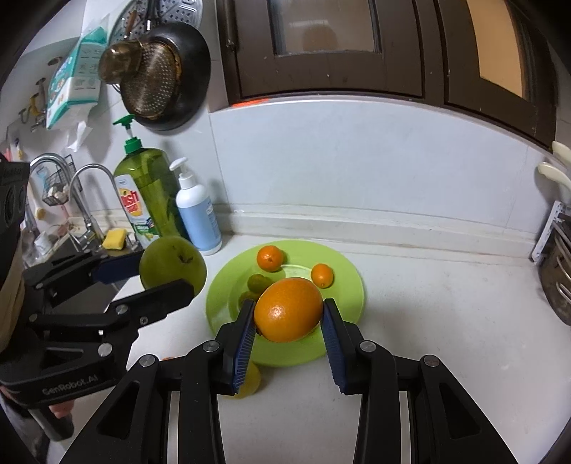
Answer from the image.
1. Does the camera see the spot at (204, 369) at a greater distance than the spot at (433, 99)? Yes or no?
no
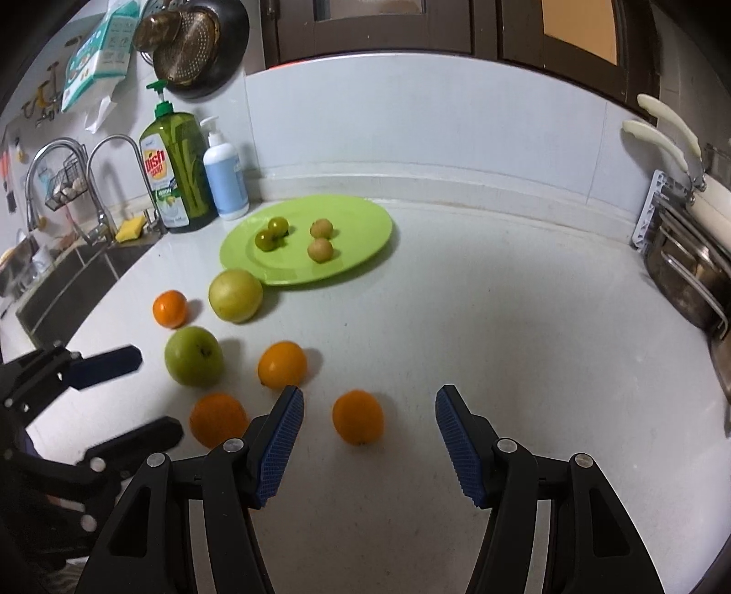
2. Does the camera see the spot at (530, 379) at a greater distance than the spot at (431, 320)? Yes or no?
no
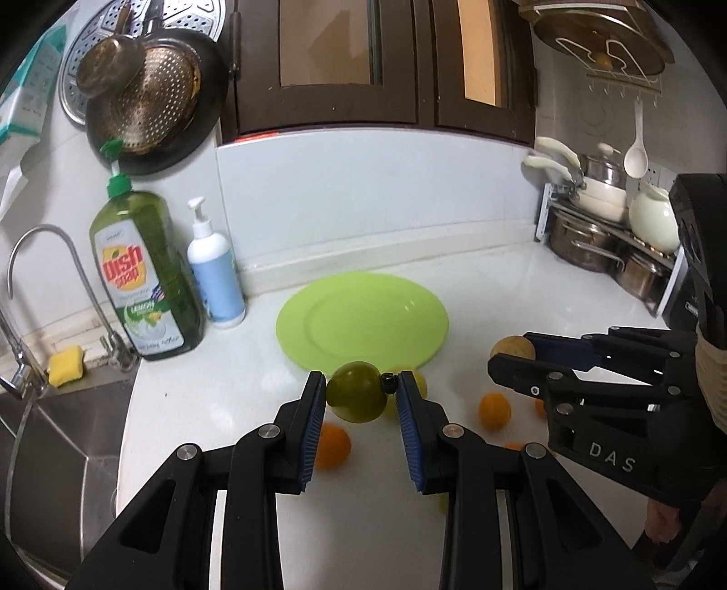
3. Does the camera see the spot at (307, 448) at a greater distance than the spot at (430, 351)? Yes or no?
no
